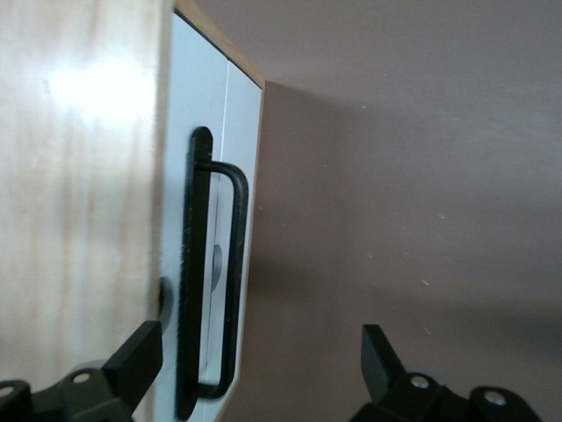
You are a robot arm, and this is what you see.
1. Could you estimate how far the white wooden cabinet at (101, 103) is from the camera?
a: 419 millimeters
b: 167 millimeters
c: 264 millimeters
b: 167 millimeters
